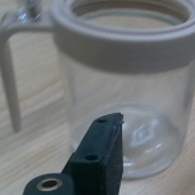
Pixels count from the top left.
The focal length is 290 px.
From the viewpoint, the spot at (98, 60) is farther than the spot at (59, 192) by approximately 6.3 cm.
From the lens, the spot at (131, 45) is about 12.1 cm away.
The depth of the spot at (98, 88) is 14.2 cm.
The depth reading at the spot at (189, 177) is 17.2 cm.
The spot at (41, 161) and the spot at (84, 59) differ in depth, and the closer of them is the spot at (84, 59).
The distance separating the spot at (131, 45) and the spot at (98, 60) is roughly 1.7 cm.
